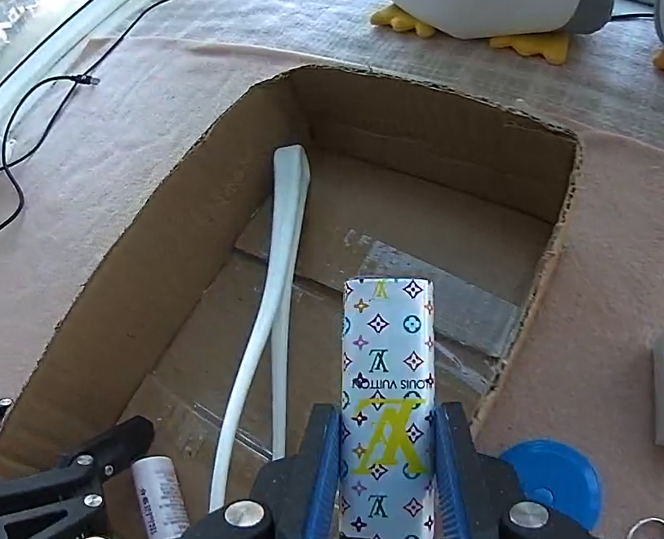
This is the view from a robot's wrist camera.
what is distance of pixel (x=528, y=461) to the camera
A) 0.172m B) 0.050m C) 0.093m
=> A
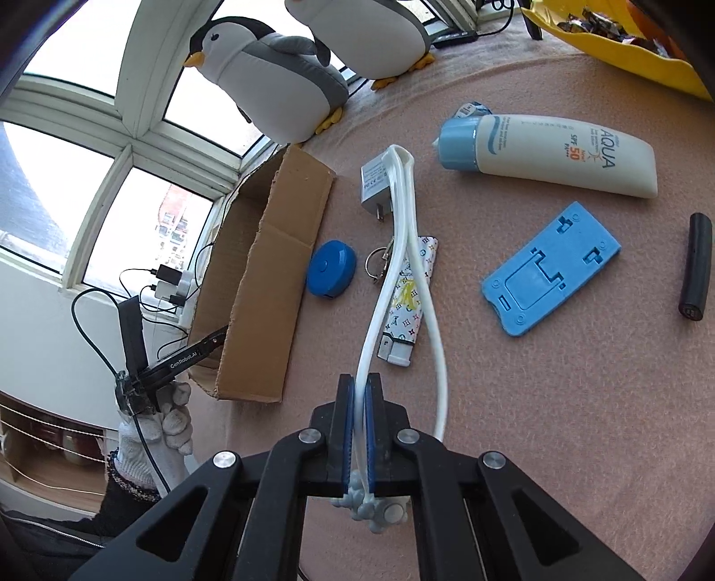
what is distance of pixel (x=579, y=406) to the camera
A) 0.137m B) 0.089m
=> B
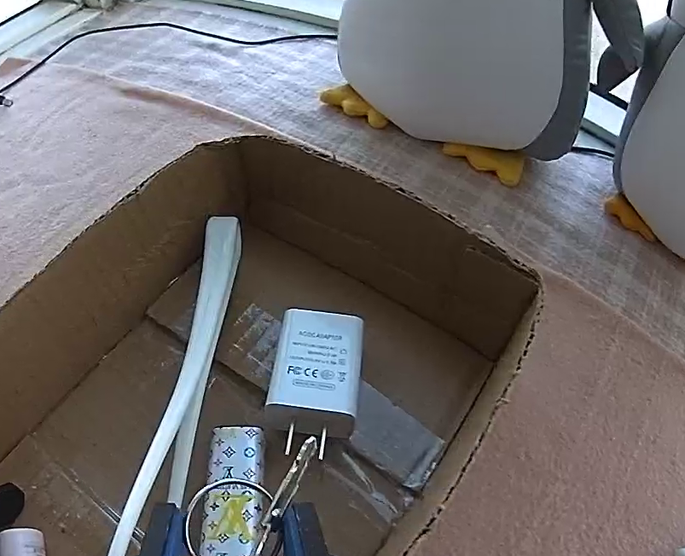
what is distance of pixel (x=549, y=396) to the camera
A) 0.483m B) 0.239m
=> B
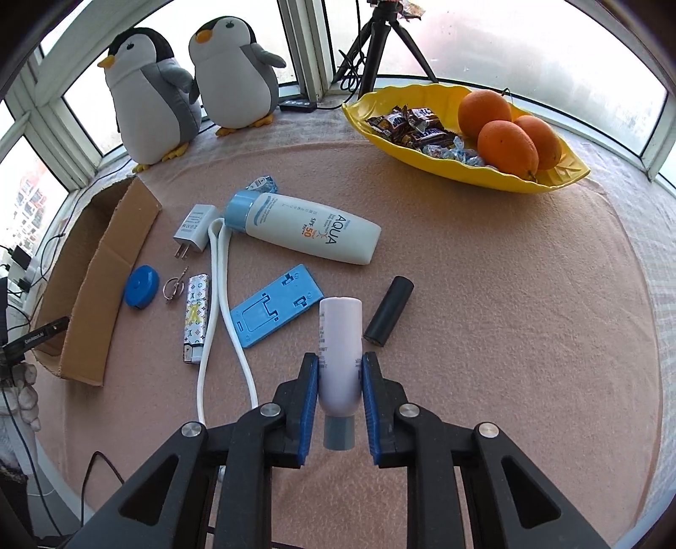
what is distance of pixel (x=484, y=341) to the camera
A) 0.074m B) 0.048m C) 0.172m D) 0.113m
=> C
